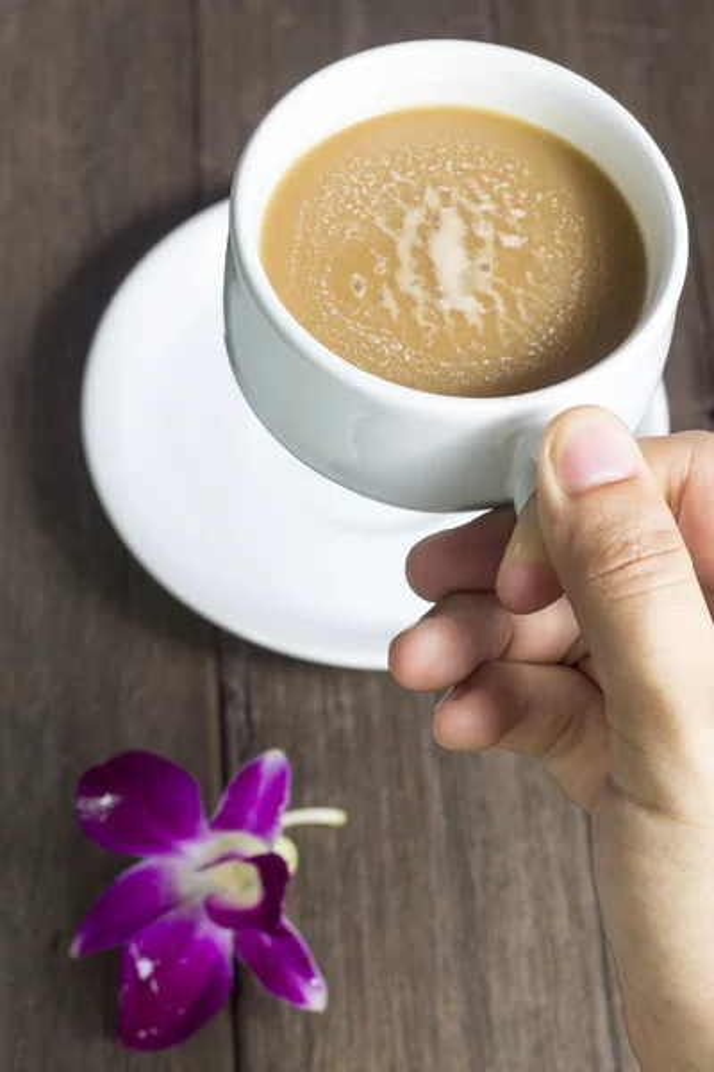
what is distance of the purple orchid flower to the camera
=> roughly 42 cm
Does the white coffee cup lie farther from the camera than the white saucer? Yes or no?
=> no
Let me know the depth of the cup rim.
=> roughly 35 cm
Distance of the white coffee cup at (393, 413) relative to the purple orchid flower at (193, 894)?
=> roughly 13 cm
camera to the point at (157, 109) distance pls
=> roughly 50 cm
